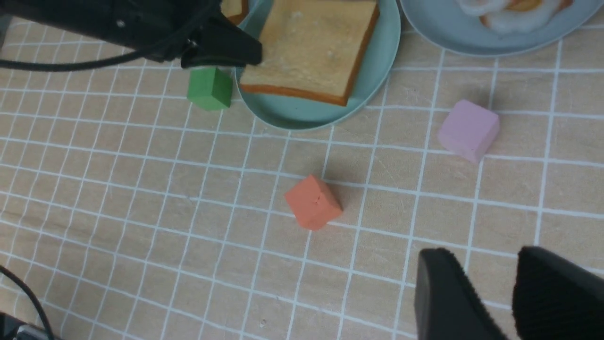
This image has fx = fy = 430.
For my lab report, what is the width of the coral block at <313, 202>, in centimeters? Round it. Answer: 4 cm
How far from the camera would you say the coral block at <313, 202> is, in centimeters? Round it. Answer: 38 cm
